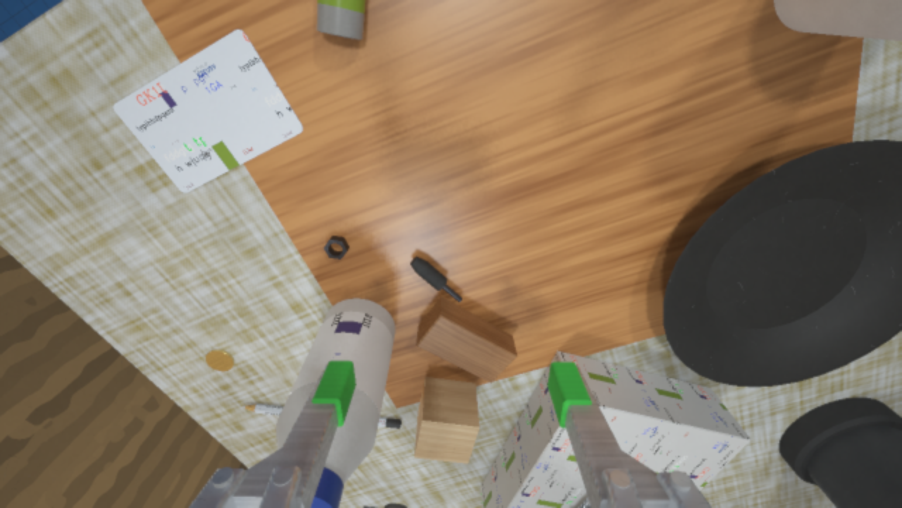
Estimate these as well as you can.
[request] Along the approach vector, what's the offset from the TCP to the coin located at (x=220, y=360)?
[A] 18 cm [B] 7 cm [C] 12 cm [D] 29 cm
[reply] [C] 12 cm
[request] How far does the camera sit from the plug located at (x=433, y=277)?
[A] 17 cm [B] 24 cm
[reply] [B] 24 cm
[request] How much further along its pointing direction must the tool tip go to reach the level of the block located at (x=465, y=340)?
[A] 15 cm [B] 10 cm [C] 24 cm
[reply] [B] 10 cm
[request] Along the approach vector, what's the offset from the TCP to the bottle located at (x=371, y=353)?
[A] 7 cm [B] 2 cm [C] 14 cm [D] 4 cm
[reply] [A] 7 cm
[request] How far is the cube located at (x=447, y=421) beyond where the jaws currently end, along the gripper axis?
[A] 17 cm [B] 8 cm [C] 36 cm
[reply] [B] 8 cm
